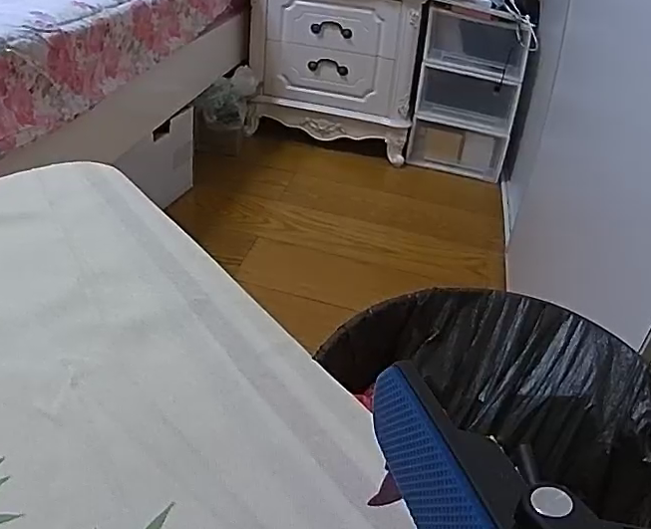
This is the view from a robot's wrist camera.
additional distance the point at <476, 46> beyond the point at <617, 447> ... 53 inches
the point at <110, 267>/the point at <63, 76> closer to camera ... the point at <110, 267>
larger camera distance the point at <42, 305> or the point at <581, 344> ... the point at <581, 344>
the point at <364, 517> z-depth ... 8 inches
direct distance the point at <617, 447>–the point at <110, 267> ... 14 inches
